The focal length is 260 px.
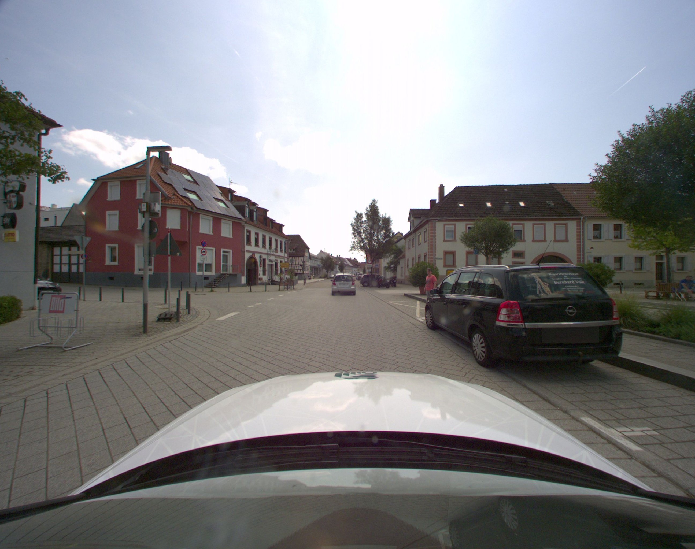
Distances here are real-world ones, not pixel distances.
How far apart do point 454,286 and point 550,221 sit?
27519 millimetres

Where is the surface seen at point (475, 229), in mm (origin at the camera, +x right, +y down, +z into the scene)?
(5651, -1985, 11935)

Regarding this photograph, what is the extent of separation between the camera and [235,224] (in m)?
30.2

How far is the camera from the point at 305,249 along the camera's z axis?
234 feet

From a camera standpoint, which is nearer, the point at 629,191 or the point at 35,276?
the point at 629,191

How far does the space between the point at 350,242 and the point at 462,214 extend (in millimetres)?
12307

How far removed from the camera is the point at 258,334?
6601 mm

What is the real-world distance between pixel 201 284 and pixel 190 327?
21.4 m

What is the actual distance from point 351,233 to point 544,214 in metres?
20.3

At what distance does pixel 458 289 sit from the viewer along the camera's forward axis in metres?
5.24

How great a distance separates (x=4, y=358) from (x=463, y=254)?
93.8ft

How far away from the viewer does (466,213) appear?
27.2 meters

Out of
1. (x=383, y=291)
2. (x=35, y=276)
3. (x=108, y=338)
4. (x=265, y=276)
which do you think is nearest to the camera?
(x=108, y=338)

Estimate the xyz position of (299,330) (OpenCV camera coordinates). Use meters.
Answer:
(-1.43, 1.52, 6.97)

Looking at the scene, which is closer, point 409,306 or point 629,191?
point 629,191

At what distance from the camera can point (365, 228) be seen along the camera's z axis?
3124cm

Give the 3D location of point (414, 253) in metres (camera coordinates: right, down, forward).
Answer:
(8.12, -2.49, 34.04)

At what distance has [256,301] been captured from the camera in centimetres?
1409

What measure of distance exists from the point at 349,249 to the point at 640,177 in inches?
1061

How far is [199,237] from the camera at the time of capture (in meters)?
26.0

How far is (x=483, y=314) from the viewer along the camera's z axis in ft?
12.5

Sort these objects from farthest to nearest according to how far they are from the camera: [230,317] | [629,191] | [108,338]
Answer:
[230,317], [108,338], [629,191]

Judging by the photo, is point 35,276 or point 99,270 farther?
point 99,270
